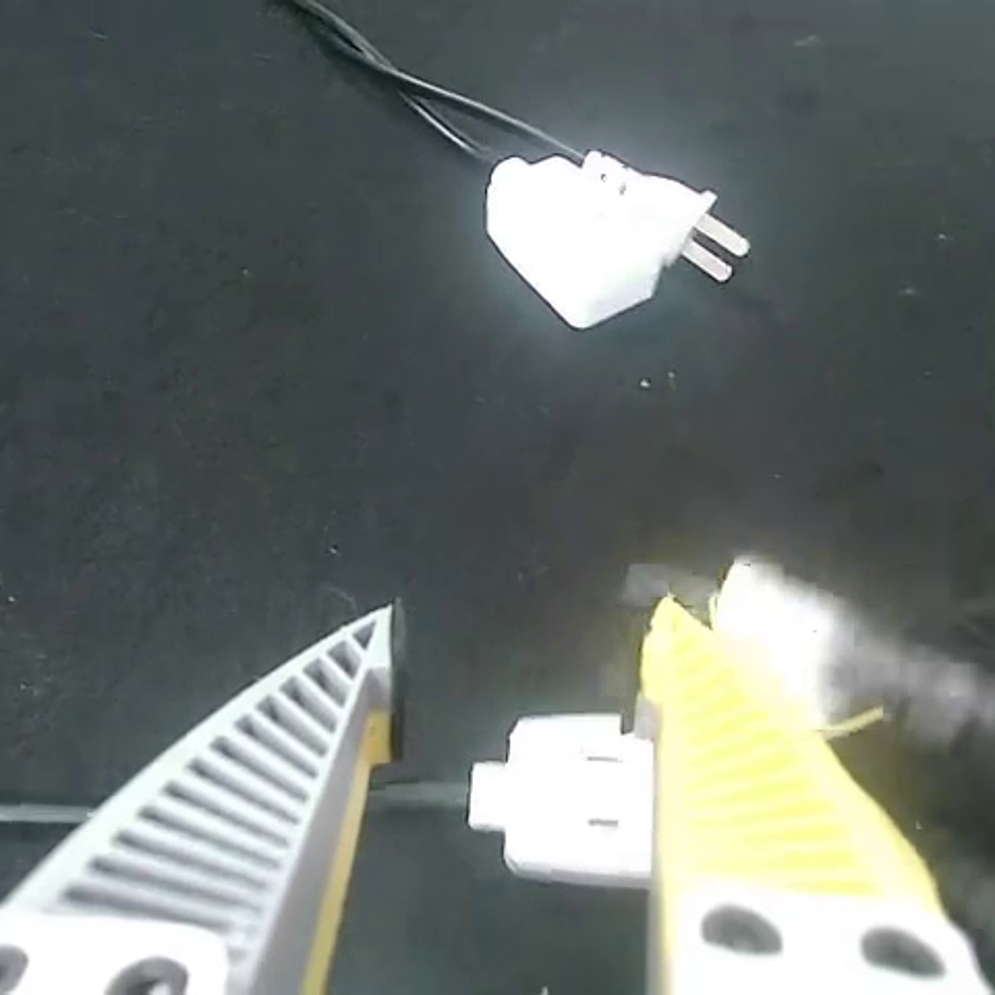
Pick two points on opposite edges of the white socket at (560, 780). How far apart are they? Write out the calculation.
Physical size ≈ 3.0 cm
Edge pixels: (557, 881), (563, 715)
Apparent size = √((563 − 557)² + (881 − 715)²) = 166 px
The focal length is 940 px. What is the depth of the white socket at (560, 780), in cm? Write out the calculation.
Depth = focal length × physical size ÷ apparent size = 940 × 3.0 ÷ 166 = 17.0 cm
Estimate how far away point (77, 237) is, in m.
0.262
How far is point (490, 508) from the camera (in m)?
0.230
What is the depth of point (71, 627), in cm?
20.2
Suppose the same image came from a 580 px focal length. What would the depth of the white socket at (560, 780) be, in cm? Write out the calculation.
Depth = focal length × physical size ÷ apparent size = 580 × 3.0 ÷ 166 = 10.5 cm
